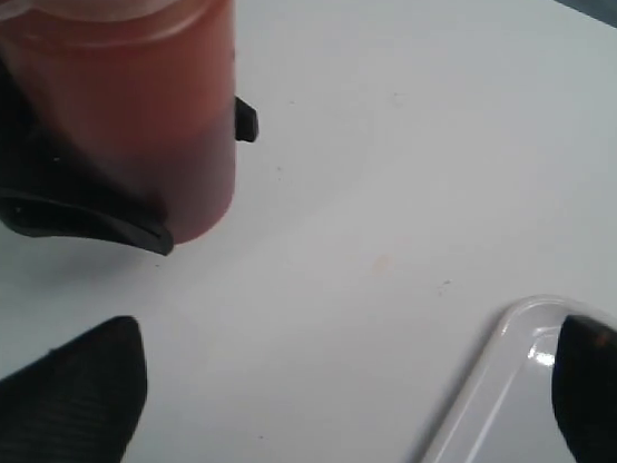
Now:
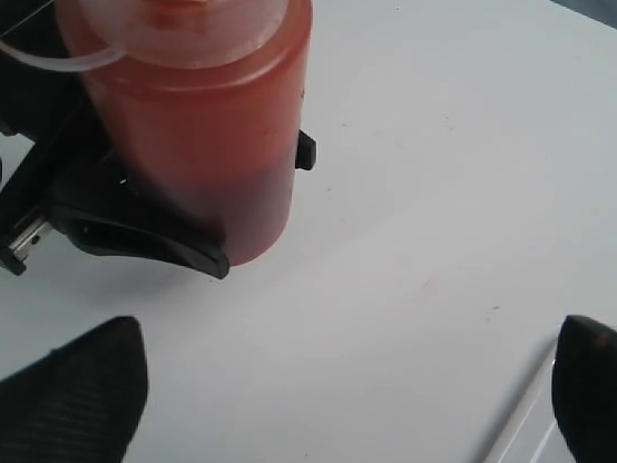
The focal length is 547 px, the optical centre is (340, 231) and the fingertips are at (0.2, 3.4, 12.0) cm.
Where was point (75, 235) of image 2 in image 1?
[6, 216]
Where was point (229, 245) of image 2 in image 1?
[173, 220]
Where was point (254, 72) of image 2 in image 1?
[175, 26]
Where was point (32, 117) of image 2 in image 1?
out of view
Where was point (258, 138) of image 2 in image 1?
[188, 101]
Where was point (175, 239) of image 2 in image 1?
[114, 215]
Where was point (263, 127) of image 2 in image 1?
[192, 89]
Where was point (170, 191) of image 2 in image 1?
[102, 162]
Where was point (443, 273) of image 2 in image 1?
[396, 250]
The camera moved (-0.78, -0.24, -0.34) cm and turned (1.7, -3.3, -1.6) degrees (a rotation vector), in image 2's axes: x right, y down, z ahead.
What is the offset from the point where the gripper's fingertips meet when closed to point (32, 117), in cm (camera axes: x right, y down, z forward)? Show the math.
In image 1: out of view, so can't triangulate
Estimated depth ≈ 23.9 cm
Right of the camera ≈ -13.3 cm
Down from the camera ≈ -4.9 cm
From the fingertips = (right, down, depth) − fingertips = (-13.3, -4.9, 23.9) − (0.2, 3.4, 12.0) = (-13.5, -8.3, 11.9) cm
If I closed now, would that point be between the fingertips? no
